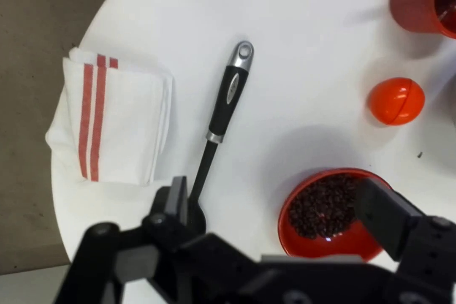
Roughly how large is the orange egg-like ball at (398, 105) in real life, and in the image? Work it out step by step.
Actual size ≈ 5.7 cm
Edge pixels: (385, 80), (407, 123)
Apparent size = √((407 − 385)² + (123 − 80)²) = 48 px
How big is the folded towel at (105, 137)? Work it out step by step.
Actual size ≈ 15.7 cm
Edge pixels: (96, 181), (123, 58)
Apparent size = √((123 − 96)² + (181 − 58)²) = 126 px
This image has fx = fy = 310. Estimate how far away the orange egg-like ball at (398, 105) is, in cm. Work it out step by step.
Distance = focal length × actual size ÷ apparent size = 310 × 5.7 ÷ 48 = 36.8 cm
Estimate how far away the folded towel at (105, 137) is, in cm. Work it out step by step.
Distance = focal length × actual size ÷ apparent size = 310 × 15.7 ÷ 126 = 38.6 cm
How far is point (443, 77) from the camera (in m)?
0.403
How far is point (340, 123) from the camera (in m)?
0.426
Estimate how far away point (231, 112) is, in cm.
40.0
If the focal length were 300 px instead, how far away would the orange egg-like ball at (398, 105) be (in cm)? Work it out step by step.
Distance = focal length × actual size ÷ apparent size = 300 × 5.7 ÷ 48 = 35.6 cm
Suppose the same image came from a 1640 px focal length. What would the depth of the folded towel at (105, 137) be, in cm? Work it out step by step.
Distance = focal length × actual size ÷ apparent size = 1640 × 15.7 ÷ 126 = 204.3 cm
